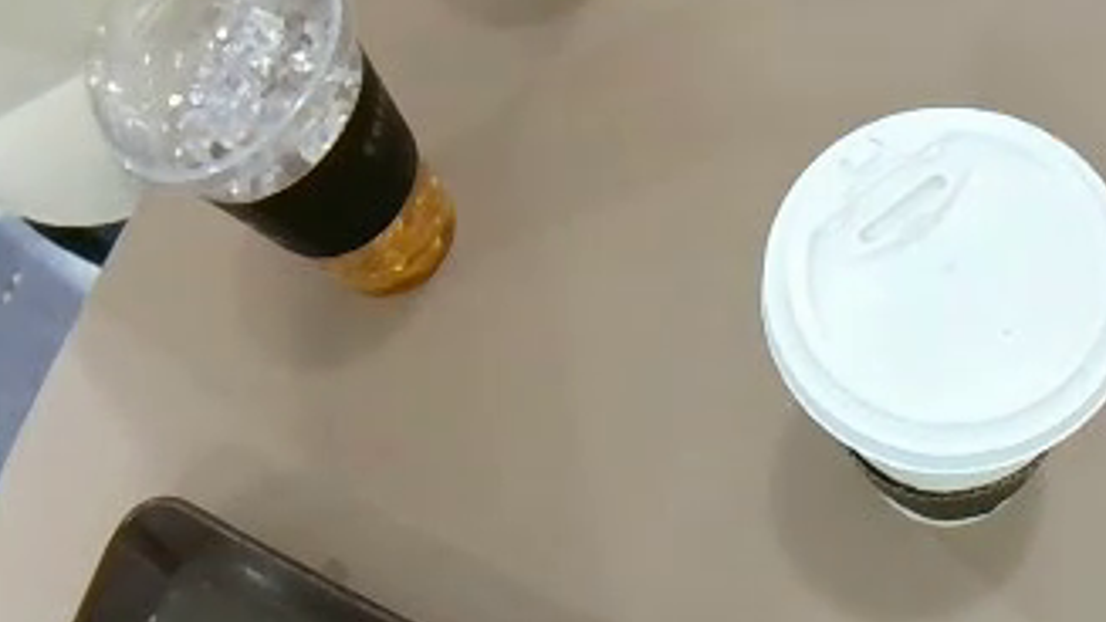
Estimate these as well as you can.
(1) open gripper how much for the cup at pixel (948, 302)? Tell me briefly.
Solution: 8.9 cm or so.
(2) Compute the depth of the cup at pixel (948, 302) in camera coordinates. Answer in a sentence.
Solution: It's roughly 27.4 cm from the lens.
